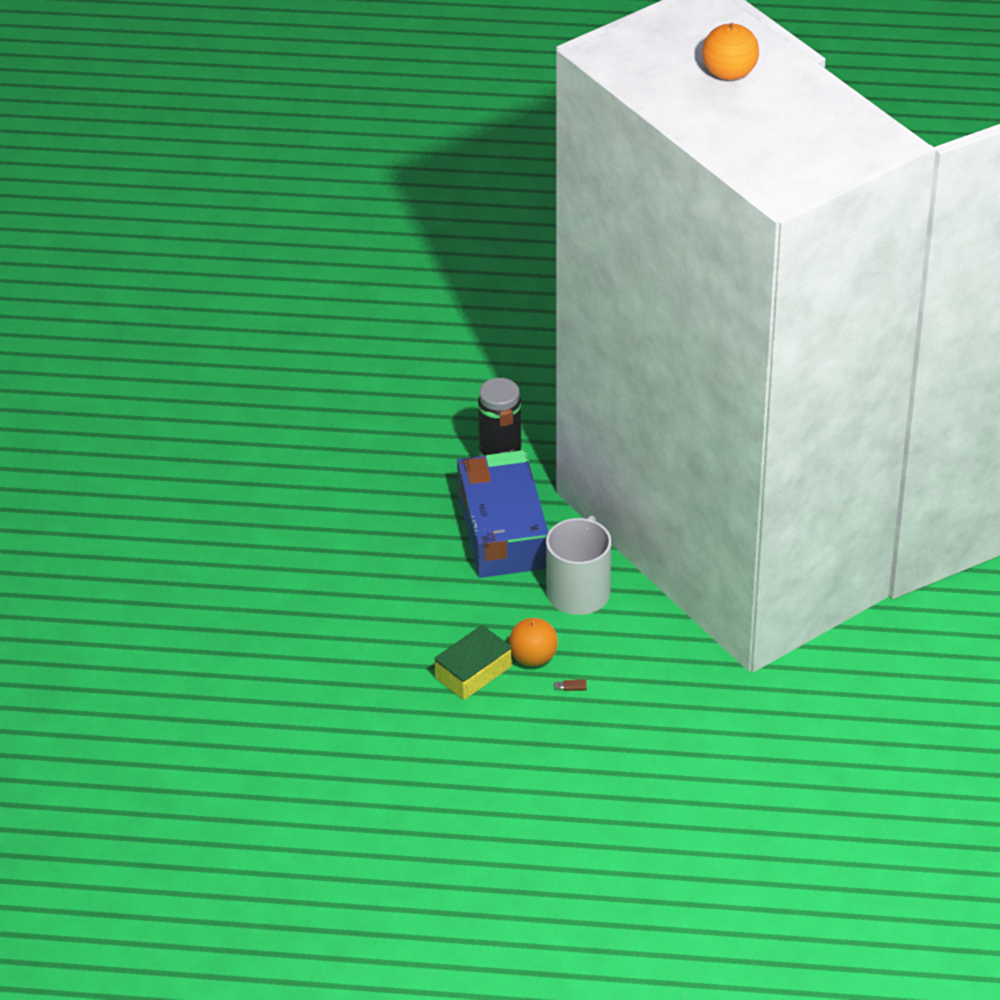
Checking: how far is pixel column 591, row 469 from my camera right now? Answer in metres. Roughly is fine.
4.3m
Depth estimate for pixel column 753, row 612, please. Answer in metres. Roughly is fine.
4.1m
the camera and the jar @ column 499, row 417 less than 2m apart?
No
